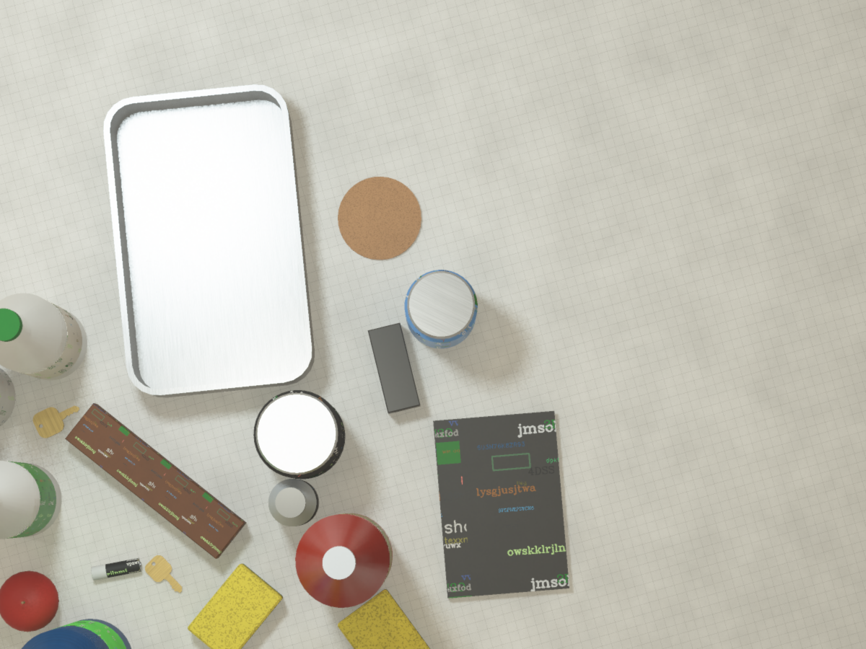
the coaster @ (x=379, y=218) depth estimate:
2.76 m
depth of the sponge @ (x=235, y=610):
2.71 m
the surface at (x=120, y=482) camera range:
2.72 m
